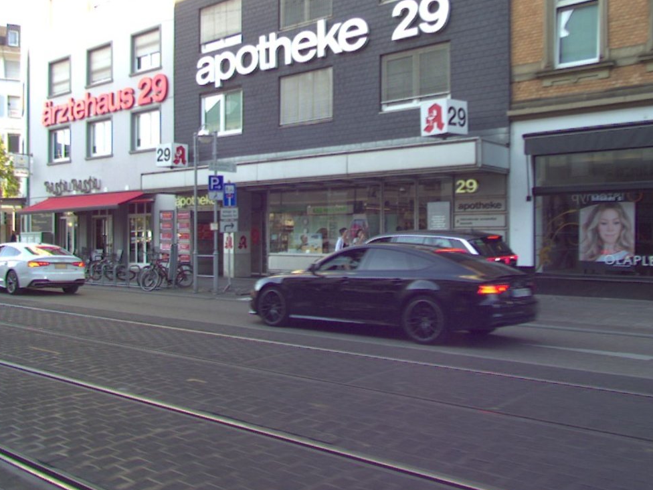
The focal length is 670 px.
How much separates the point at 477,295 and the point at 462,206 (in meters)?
8.93

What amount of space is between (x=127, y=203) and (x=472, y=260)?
62.7 feet

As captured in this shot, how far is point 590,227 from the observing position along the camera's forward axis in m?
19.9

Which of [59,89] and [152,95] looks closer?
[152,95]

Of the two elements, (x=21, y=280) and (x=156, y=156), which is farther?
(x=156, y=156)

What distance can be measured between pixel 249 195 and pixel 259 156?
6.39ft

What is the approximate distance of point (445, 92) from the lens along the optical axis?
1772 cm

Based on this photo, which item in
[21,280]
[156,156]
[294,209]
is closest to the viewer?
[21,280]

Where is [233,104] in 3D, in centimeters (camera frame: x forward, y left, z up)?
(2287, 323, 473)

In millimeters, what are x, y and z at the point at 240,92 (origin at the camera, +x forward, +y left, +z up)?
(22605, 2952, 5078)

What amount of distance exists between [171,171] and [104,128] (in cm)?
528

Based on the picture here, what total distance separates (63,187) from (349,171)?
1753 centimetres

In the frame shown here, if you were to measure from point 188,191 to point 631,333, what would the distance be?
1468cm

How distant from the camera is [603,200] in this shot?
1589 centimetres

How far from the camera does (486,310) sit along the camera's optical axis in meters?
8.76

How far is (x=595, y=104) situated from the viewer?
15186mm

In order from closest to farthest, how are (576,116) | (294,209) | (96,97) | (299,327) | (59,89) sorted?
(299,327) < (576,116) < (294,209) < (96,97) < (59,89)

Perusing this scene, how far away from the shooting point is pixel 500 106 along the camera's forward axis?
16708mm

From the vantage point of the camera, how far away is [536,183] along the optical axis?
54.1 feet

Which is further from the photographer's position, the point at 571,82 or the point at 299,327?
the point at 571,82

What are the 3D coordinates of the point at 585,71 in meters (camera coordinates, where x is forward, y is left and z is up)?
(15.51, -5.91, 3.87)

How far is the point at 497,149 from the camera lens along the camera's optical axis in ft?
52.5

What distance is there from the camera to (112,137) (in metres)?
27.4
